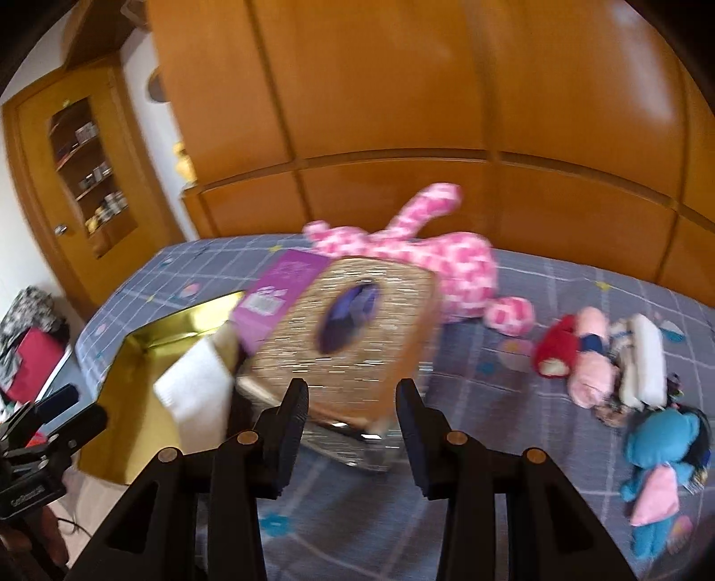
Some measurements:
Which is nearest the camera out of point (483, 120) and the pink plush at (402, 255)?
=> pink plush at (402, 255)
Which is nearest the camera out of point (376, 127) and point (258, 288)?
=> point (258, 288)
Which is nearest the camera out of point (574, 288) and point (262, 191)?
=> point (574, 288)
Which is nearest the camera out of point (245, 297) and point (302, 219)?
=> point (245, 297)
